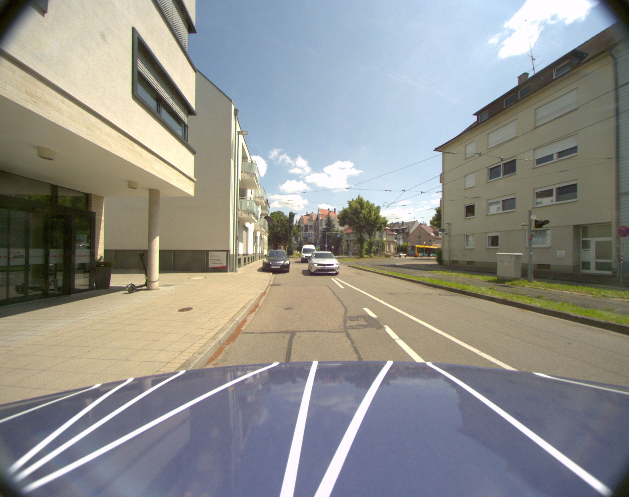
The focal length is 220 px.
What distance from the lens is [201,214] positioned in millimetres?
13718

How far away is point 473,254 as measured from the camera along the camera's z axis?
21.4 metres

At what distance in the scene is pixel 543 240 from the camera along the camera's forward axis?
53.2 ft

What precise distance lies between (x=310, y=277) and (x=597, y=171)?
1865 cm

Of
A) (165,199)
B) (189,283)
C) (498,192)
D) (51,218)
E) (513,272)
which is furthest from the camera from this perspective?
(498,192)

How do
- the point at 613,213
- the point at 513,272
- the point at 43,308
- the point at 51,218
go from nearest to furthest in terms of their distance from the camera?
the point at 43,308 → the point at 51,218 → the point at 513,272 → the point at 613,213

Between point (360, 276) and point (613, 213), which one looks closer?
point (360, 276)

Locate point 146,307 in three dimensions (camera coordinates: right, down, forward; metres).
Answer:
(-4.35, 1.44, 5.68)

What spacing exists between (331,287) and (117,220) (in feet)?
54.1

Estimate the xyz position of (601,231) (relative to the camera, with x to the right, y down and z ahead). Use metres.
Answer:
(17.82, -1.24, 13.79)

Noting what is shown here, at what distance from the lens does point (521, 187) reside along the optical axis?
1743 centimetres

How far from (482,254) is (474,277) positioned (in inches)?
503

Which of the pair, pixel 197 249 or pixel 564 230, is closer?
pixel 197 249

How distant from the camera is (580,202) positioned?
14.2 meters

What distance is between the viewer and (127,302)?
619cm

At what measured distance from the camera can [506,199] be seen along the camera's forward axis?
1870 centimetres

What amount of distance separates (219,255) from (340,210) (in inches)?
1207

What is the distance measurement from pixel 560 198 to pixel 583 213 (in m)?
1.67

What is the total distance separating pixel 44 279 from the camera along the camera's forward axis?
19.0ft

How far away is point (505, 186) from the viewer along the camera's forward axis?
60.8 feet

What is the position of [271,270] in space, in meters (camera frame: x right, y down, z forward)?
(-2.84, 1.27, 14.18)

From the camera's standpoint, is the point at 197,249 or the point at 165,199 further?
the point at 197,249

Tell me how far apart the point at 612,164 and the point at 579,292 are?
1204cm
